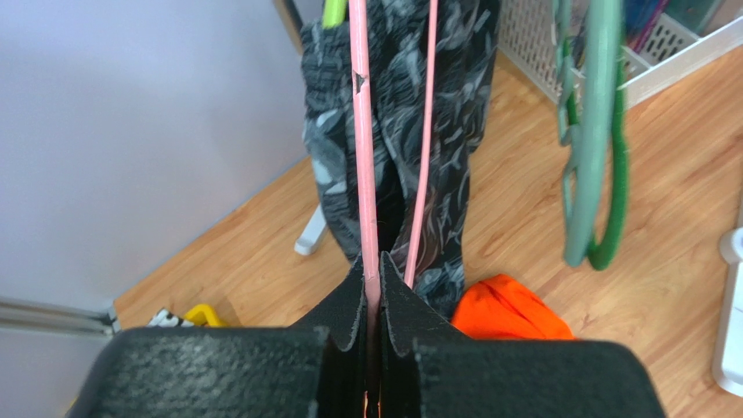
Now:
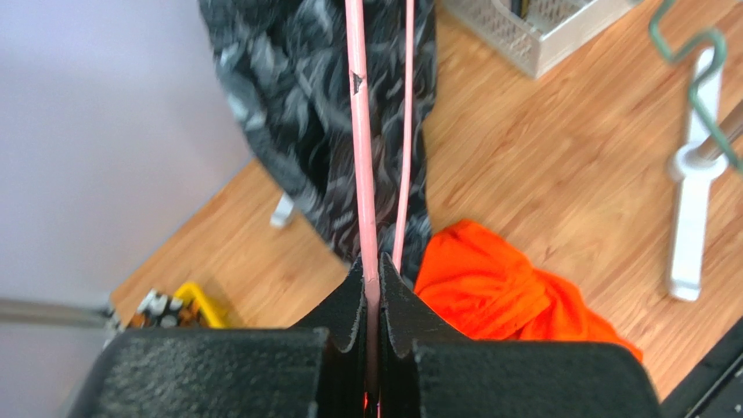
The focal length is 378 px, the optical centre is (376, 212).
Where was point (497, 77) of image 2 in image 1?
[545, 125]
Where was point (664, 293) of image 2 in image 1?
[710, 382]
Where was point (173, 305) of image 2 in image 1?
[184, 325]
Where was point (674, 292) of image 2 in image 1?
[722, 384]
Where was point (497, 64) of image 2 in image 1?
[546, 112]
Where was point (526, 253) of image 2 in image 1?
[563, 317]
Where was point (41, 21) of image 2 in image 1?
[93, 25]
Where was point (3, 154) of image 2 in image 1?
[30, 155]
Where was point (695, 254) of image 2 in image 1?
out of view
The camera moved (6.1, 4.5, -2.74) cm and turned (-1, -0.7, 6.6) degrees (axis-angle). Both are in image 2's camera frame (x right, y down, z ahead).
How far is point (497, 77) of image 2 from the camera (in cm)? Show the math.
In image 1: (545, 125)
Lens distortion: small
With the camera's turn undone = (545, 125) rotated by (1, 0.7, -6.6) degrees = (540, 98)
Parallax in x = 540 - 497 = 43 px
Pixels from centre = 540 - 376 = 164 px
Depth = (focal length * move right - pixels from centre * move ahead) / parallax = (378 * 6.1 - 164 * (-2.74)) / 43 = (2305.8 - (-449.36)) / 43 = 2755.16 / 43 = 64.1 cm
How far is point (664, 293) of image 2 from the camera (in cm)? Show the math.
In image 1: (710, 382)
Lens distortion: small
With the camera's turn undone = (710, 382) rotated by (1, 0.7, -6.6) degrees = (733, 336)
Parallax in x = 733 - 664 = 69 px
Pixels from centre = 733 - 376 = 357 px
Depth = (focal length * move right - pixels from centre * move ahead) / parallax = (378 * 6.1 - 357 * (-2.74)) / 69 = (2305.8 - (-978.18)) / 69 = 3283.98 / 69 = 47.6 cm
